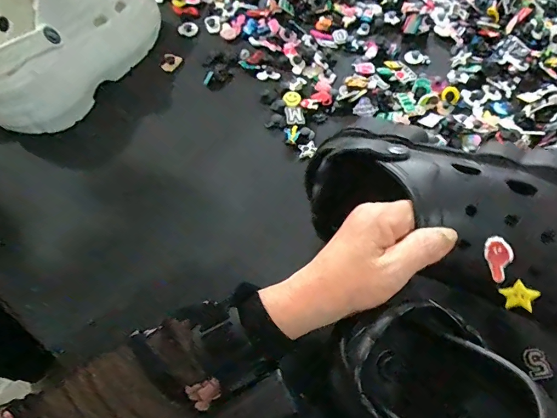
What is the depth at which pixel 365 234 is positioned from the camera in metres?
0.24

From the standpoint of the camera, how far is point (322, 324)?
25.7cm

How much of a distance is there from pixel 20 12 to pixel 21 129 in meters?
0.15

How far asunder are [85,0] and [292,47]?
0.783 feet

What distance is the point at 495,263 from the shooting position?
248mm

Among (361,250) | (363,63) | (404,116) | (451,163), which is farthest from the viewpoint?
(363,63)

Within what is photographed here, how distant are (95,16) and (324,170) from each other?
0.38 meters

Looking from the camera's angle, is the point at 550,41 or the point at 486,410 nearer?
the point at 486,410

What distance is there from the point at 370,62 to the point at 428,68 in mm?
79

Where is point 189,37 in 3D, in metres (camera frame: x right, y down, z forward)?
(-0.114, -0.232, 0.593)

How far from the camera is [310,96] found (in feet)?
1.62

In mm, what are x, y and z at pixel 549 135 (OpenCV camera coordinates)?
(312, -85, 412)

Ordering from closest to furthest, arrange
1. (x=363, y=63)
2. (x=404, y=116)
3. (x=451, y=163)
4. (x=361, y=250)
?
1. (x=361, y=250)
2. (x=451, y=163)
3. (x=404, y=116)
4. (x=363, y=63)

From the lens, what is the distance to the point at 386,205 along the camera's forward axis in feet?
0.82

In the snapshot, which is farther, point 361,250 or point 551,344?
point 551,344

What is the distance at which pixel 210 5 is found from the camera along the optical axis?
0.62 m

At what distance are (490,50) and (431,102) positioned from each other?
5.37 inches

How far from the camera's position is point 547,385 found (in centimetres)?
28.4

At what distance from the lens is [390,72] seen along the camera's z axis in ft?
1.65

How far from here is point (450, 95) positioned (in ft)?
1.55

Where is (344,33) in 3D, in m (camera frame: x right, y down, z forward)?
(0.097, -0.241, 0.562)

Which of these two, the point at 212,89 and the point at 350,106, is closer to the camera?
the point at 350,106

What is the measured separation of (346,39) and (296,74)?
0.325 ft
